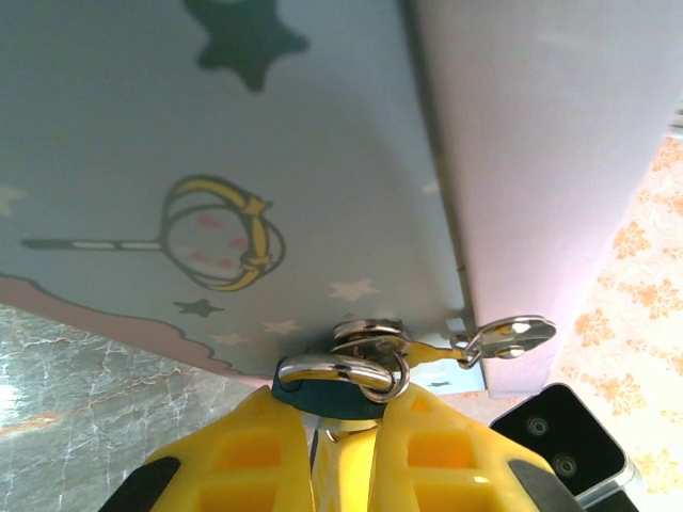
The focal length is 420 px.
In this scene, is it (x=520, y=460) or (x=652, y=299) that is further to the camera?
(x=652, y=299)

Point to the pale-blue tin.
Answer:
(213, 160)

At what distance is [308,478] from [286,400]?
0.021 m

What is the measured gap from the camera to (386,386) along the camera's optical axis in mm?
73

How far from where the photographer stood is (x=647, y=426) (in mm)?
555

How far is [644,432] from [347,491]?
0.624m

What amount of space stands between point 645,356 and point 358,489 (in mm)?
629

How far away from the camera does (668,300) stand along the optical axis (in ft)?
1.906

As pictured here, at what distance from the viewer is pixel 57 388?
15.1 cm

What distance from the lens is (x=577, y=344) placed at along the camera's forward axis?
0.615 m

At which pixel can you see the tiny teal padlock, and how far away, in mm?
(340,397), 80 mm

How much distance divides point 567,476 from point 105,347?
0.185 metres

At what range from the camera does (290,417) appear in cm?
7.8

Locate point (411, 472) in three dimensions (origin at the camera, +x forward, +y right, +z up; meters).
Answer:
(0.061, 0.011, -0.031)

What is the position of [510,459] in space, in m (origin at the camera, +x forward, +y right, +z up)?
(0.063, 0.027, -0.031)

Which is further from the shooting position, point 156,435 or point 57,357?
point 156,435

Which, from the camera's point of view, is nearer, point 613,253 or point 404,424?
point 404,424

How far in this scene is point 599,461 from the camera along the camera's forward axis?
0.517 feet

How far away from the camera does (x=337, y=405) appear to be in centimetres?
8.0
